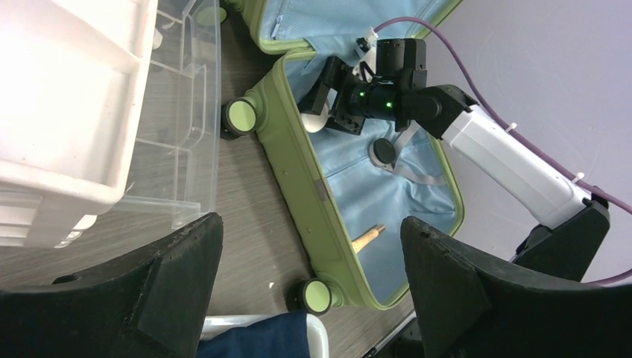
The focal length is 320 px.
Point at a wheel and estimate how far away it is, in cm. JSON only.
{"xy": [238, 118], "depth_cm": 46.9}
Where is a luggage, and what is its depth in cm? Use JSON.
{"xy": [345, 195], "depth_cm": 64.1}
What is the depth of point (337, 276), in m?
0.497
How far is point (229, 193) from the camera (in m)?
0.483
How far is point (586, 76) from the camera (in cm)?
60.9
